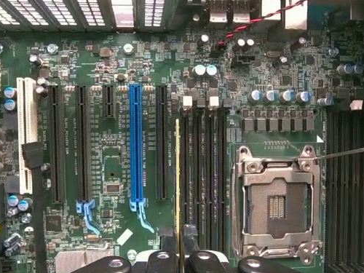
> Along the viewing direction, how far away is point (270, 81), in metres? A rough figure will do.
Approximately 0.24 m.
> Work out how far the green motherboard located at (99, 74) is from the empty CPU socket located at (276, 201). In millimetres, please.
My estimate is 180 mm.
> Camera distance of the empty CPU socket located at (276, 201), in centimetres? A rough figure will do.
Estimated at 25 cm.
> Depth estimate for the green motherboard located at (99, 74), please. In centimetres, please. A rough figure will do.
The depth is 23 cm.
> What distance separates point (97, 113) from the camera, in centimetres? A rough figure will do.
About 23 cm.
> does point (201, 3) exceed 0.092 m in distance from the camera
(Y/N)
Y
